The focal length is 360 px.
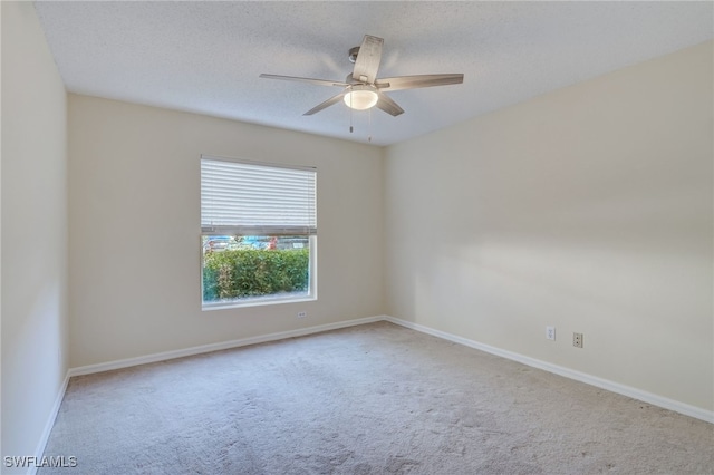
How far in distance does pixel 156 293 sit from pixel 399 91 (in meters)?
3.03

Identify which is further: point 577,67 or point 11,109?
point 577,67

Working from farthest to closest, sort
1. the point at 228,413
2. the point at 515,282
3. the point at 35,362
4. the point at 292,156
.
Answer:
1. the point at 292,156
2. the point at 515,282
3. the point at 228,413
4. the point at 35,362

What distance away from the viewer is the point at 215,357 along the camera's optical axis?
3.65m

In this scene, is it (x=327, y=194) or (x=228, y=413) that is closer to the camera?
(x=228, y=413)

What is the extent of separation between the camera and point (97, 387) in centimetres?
295

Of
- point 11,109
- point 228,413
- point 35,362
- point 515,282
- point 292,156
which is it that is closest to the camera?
point 11,109

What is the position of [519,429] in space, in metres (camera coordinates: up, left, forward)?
(-1.22, -1.03, 2.29)

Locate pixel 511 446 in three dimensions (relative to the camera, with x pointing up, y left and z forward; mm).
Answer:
(-1223, -904, 2117)

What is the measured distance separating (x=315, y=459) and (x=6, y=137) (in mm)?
2149

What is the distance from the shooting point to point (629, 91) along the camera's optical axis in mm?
2740

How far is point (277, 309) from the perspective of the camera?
170 inches

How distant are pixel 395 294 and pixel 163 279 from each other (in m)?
2.88

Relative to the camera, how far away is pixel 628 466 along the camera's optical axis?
1941mm

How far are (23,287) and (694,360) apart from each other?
4064 millimetres

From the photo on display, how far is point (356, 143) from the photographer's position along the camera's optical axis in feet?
16.2

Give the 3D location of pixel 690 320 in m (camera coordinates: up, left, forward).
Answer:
(-0.57, -2.28, 2.48)

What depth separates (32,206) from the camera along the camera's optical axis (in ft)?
6.58

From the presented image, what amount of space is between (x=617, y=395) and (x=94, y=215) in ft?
15.2

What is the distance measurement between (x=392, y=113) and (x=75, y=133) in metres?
2.81

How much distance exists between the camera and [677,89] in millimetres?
2514

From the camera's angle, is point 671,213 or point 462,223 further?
point 462,223

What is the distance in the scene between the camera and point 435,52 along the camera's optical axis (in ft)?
8.18
